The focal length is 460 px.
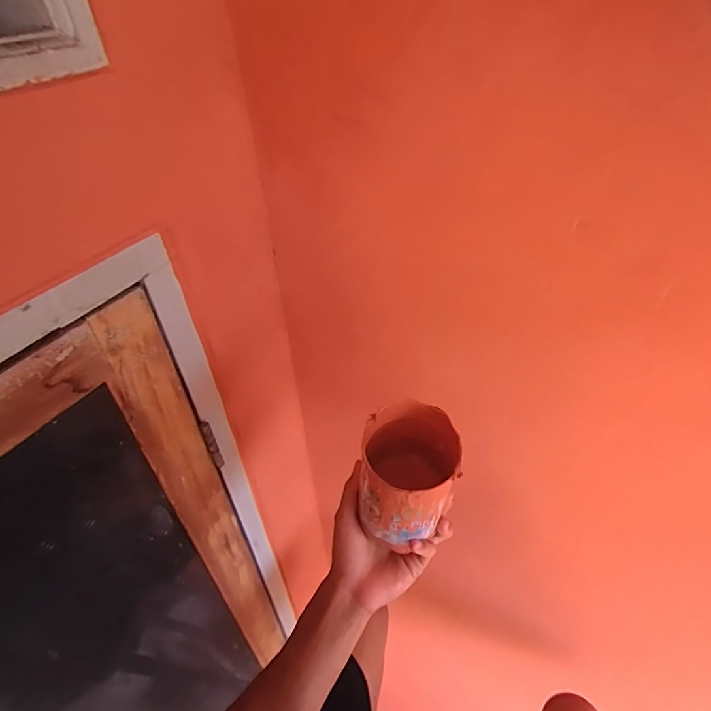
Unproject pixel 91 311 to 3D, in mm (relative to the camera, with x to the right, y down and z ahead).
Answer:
(-223, -37, 393)

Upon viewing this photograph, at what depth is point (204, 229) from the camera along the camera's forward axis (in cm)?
49.4

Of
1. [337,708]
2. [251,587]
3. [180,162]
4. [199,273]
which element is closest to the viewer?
[180,162]

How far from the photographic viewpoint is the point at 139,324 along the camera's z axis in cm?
43.9

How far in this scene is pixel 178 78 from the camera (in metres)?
0.405

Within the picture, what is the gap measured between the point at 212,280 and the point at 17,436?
0.773ft

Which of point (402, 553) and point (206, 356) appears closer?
point (402, 553)

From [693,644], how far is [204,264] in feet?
3.514

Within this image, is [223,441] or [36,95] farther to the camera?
[223,441]

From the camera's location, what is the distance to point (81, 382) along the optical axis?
406 mm

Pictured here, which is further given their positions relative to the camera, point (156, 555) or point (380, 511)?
point (156, 555)

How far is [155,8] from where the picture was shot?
1.197 feet

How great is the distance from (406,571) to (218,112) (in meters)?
0.483

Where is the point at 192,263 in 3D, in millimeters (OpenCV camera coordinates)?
(-174, -98, 493)

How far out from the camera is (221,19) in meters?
0.411

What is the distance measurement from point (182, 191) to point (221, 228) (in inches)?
2.32

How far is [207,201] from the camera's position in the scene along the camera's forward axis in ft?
1.586

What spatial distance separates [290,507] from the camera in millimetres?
857

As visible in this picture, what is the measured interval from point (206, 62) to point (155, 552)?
552 millimetres

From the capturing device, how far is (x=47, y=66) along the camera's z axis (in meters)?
0.308

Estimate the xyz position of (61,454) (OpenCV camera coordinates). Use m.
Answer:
(-0.271, 0.091, 0.427)

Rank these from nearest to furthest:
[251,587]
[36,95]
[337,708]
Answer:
1. [36,95]
2. [337,708]
3. [251,587]

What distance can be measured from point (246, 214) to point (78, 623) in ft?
1.643
